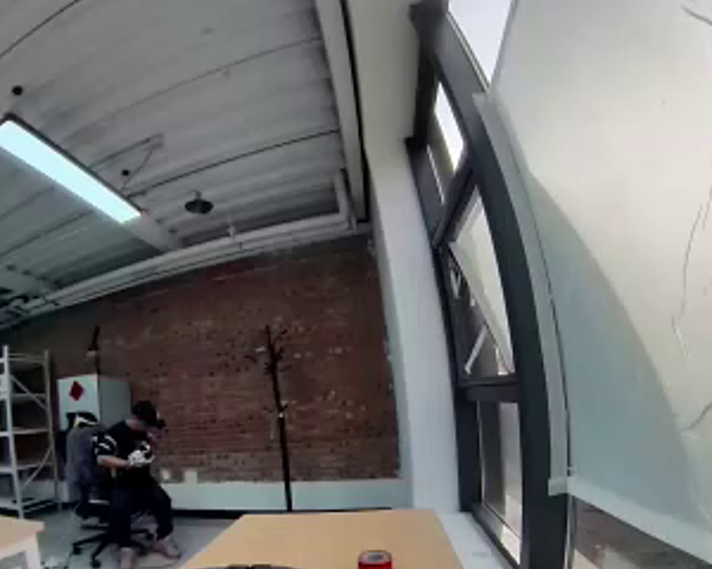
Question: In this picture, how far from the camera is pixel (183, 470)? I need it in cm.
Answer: 279.9 cm

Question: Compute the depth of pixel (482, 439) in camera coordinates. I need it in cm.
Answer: 180.3 cm

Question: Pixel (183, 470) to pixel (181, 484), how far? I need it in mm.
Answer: 153 mm

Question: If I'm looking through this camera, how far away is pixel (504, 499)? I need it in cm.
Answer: 170.8 cm

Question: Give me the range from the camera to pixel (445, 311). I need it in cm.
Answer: 202.4 cm

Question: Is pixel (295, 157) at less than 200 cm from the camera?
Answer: No

